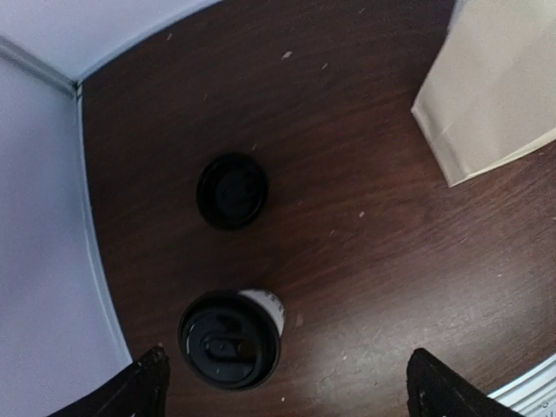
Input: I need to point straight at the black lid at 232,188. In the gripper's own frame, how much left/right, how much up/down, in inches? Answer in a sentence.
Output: To line the gripper up with the black lid at 232,188 in its own frame, it should move 2.7 inches left and 1.0 inches down.
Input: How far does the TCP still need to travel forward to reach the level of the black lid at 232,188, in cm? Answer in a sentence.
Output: Ignoring sideways offset, the black lid at 232,188 is ahead of the fingertips along the approach axis by 26.7 centimeters.
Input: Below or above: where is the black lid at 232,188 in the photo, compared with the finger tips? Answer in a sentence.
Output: The black lid at 232,188 appears above the finger tips in the photo.
